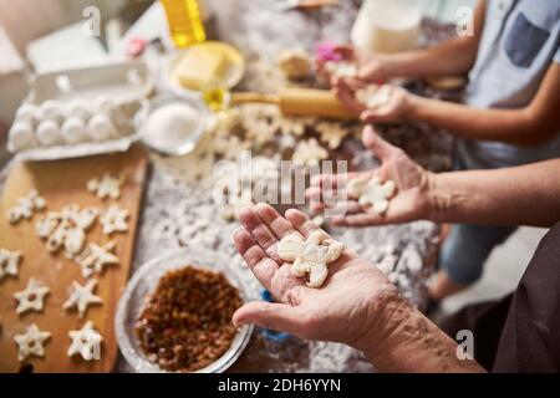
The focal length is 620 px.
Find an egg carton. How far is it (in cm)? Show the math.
Pixel: (82, 112)
Opposite edges: (8, 142), (152, 86)
Size in pixels = sqrt((152 - 8)**2 + (142 - 86)**2) = 155 px
Real size ~ 25.8 cm
Distance from the camera = focal length * real size / size in pixels = 620 * 25.8 / 155 = 103.2 cm
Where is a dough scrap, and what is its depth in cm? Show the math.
Pixel: (310, 255)
Opposite edges: (278, 248), (335, 260)
Size in pixels = sqrt((335 - 278)**2 + (260 - 248)**2) = 58 px
Real size ~ 7.4 cm
Distance from the camera = focal length * real size / size in pixels = 620 * 7.4 / 58 = 79.1 cm
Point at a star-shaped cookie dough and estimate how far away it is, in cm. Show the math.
Pixel: (97, 258)
Opposite edges: (82, 269), (115, 246)
Size in pixels = sqrt((115 - 82)**2 + (269 - 246)**2) = 40 px
Real size ~ 5.9 cm
Distance from the camera = focal length * real size / size in pixels = 620 * 5.9 / 40 = 91.5 cm
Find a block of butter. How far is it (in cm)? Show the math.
Pixel: (200, 67)
Opposite edges: (177, 77), (227, 57)
Size in pixels = sqrt((227 - 177)**2 + (77 - 57)**2) = 54 px
Real size ~ 9.5 cm
Distance from the camera = focal length * real size / size in pixels = 620 * 9.5 / 54 = 109.1 cm
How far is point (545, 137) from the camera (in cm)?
95.5
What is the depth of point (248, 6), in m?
1.223
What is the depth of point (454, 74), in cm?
108.4
